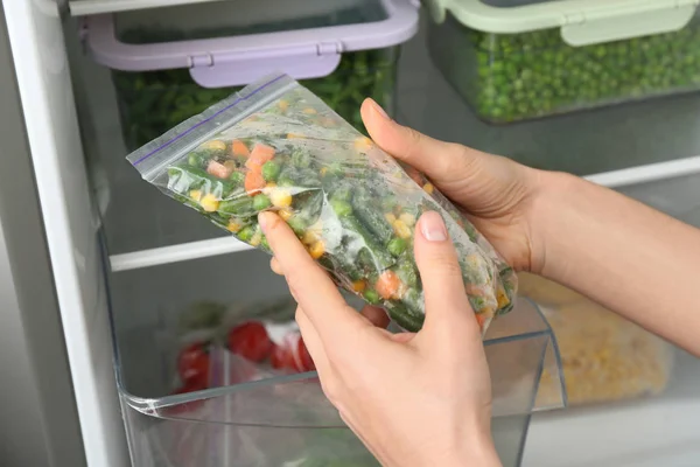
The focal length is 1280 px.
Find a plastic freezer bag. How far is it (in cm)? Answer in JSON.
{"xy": [321, 194], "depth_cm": 62.7}
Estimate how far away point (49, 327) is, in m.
0.684
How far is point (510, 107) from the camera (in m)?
0.790
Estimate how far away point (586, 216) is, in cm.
73.0
